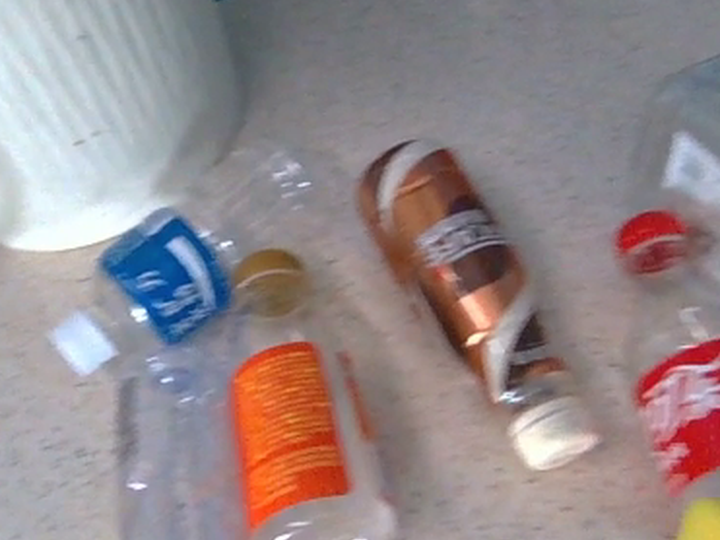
Input: After applying np.flipud to the image, which would appear higher, the red cap at (653, 243) or the white cap at (554, 436)?
(A) the white cap
(B) the red cap
Output: (A)
Input: Sweeping your gaze up the frame from its lower edge, which would you notice first, the white cap at (554, 436) or the tan cap at (272, 282)?
(A) the white cap
(B) the tan cap
Output: (A)
Input: If the gripper shifted slightly left, as seen from its camera, would its distance to the white cap at (554, 436) become larger or smaller?
(A) larger
(B) smaller
Output: (A)
Input: Someone meant to say 'the left one' of the white cap at (554, 436) and the tan cap at (272, 282), as the camera sees them, but said 'the right one' by mistake. Which did they intend, the tan cap at (272, 282) or the white cap at (554, 436)?
(A) the white cap
(B) the tan cap
Output: (B)
Input: To slide the tan cap at (272, 282) toward the red cap at (653, 243), which way should I push it, right or left, from the camera's view?
(A) left
(B) right
Output: (B)
